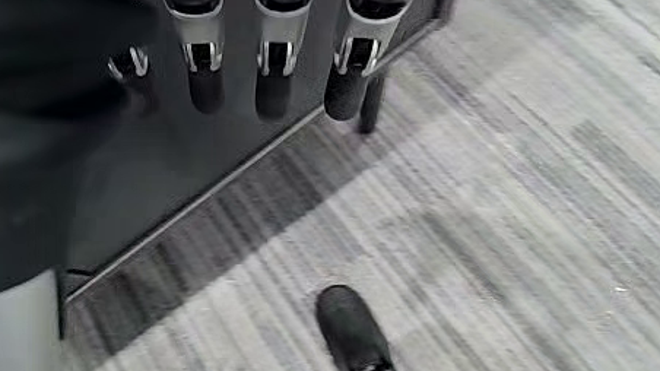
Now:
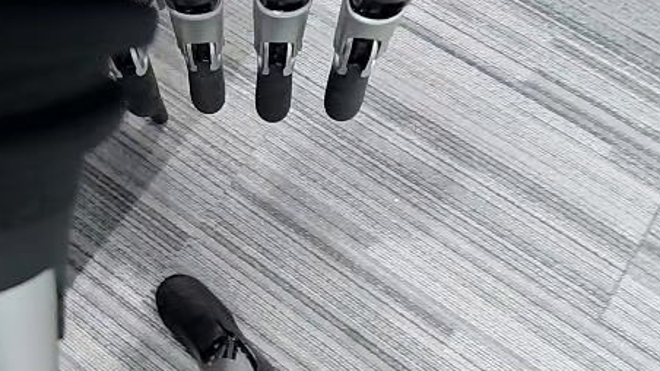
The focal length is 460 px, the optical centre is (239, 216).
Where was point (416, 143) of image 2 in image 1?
[658, 231]
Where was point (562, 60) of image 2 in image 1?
out of view
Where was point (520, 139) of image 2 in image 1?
out of view
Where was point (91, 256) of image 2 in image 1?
[266, 240]
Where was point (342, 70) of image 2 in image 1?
on the gripper
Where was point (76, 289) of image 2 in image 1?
[245, 267]
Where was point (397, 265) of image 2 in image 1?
[592, 357]
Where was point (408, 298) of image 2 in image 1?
out of view
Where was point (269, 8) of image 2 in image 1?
on the gripper
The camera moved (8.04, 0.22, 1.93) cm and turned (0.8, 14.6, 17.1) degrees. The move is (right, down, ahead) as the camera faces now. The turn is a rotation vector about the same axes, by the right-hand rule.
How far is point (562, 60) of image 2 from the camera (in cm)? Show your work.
Match in image 1: out of view, so can't triangulate
Estimated depth ≈ 62.0 cm
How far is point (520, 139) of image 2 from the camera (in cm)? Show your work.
Match in image 1: out of view, so can't triangulate
Estimated depth ≈ 59.9 cm
